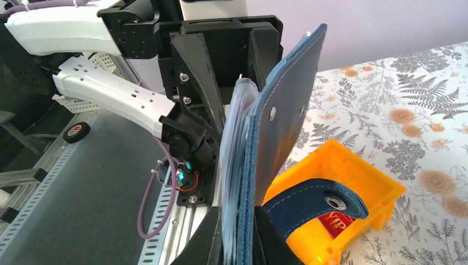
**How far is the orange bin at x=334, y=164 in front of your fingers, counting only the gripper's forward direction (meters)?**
0.254 m

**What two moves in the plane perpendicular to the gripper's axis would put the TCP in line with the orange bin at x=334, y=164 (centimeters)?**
Right: 15.0 cm and down: 13.4 cm

